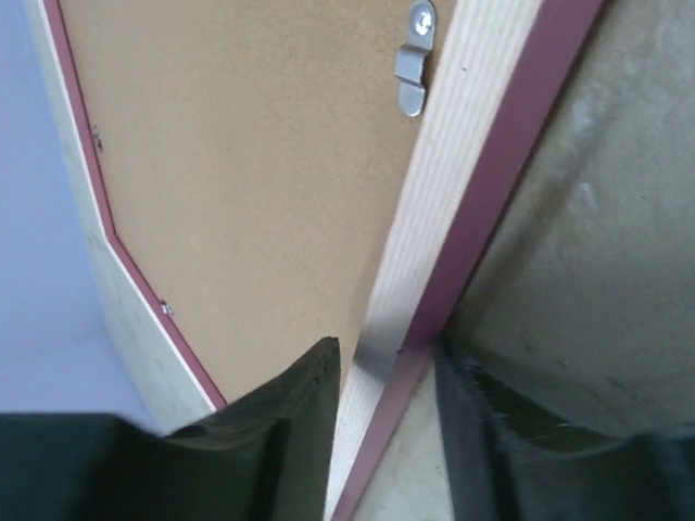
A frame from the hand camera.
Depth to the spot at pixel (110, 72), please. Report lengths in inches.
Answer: The spot at pixel (110, 72) sits about 11.8 in away.
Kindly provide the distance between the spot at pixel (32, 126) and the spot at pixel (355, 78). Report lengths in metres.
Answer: Straight line: 0.563 m.
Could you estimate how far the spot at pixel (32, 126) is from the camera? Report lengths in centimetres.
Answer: Approximately 55.6 cm.
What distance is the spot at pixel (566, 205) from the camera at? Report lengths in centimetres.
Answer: Looks like 9.8 cm.
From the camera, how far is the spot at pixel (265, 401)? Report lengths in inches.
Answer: Somewhere near 3.6 in.
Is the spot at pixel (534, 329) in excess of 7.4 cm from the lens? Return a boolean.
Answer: true
